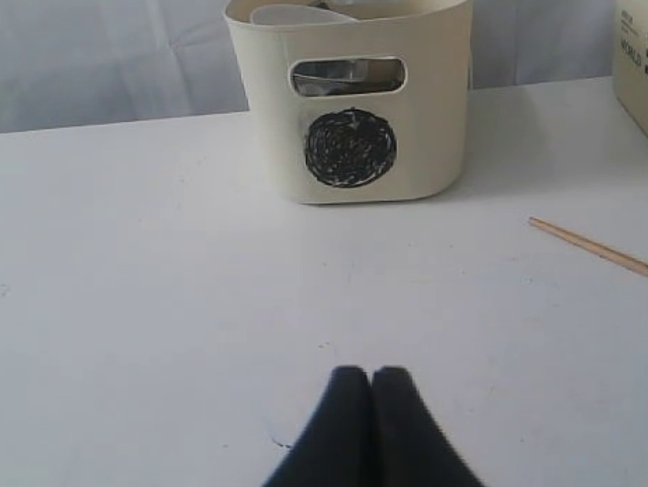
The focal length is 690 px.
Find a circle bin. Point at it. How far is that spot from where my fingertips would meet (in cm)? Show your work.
Where the fingertips would meet: pixel (370, 416), depth ≈ 12.0 cm
Circle bin: pixel (380, 136), depth ≈ 48.6 cm
Ahead = object depth − fingertip depth = 48.6 − 12.0 = 36.6 cm
Right of the fingertips ≈ 1.3 cm
Down from the fingertips ≈ -9.9 cm
Distance = √(ahead² + right² + down²) = √(36.6² + 1.3² + (-9.9)²) = 37.9 cm
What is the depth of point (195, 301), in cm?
44.4
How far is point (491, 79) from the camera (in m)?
0.77
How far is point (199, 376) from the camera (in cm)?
38.1
